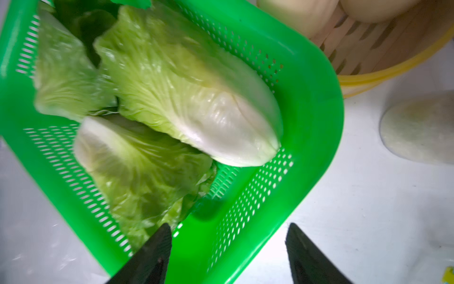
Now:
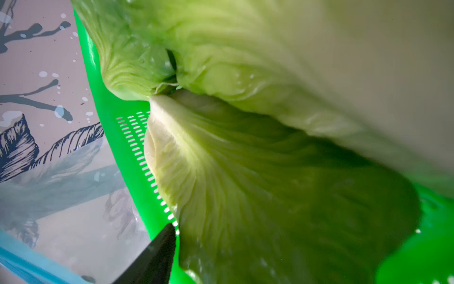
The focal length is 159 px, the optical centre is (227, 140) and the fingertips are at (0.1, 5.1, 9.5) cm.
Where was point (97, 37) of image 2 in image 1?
[56, 74]
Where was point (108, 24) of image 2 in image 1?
[76, 74]
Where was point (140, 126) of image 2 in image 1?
[55, 137]
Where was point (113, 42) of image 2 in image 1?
[71, 81]
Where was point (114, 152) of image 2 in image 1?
[19, 156]
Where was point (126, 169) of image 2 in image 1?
[35, 169]
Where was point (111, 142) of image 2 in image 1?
[15, 148]
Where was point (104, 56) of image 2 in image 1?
[52, 83]
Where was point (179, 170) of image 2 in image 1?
[112, 163]
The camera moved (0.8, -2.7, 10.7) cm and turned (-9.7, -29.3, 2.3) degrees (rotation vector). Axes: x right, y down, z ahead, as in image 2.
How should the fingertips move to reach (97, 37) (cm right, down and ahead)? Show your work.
In image 1: (56, 74)
Lens distortion: small
Without the rotation = (56, 74) rotated by (9.7, 29.3, -2.3) degrees = (168, 70)
Disparity in x = 168 - 97 = 71 px
Pixels from centre = 168 - 227 = -59 px
Depth = (focal length * move right - pixels from centre * move ahead) / disparity = (159 * 0.8 - (-59) * 10.7) / 71 = (127.2 - (-631.3)) / 71 = 758.5 / 71 = 10.7 cm
Right of the camera ~ -8.8 cm
Down from the camera ~ -6.5 cm
Offset = (right, down, depth) - fingertips = (-8.8, -6.5, 10.7) - (0.1, 5.1, 9.5) = (-8.9, -11.6, 1.2) cm
Between the fingers? no
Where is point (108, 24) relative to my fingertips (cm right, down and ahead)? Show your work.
In image 1: (76, 74)
Lens distortion: small
Without the rotation = (76, 74) rotated by (9.7, 29.3, -2.3) degrees = (179, 66)
Disparity in x = 179 - 108 = 71 px
Pixels from centre = 179 - 227 = -48 px
Depth = (focal length * move right - pixels from centre * move ahead) / disparity = (159 * 0.8 - (-48) * 10.7) / 71 = (127.2 - (-513.6)) / 71 = 640.8 / 71 = 9.0 cm
Right of the camera ~ -6.8 cm
Down from the camera ~ -6.1 cm
Offset = (right, down, depth) - fingertips = (-6.8, -6.1, 9.0) - (0.1, 5.1, 9.5) = (-6.9, -11.2, -0.5) cm
Between the fingers? no
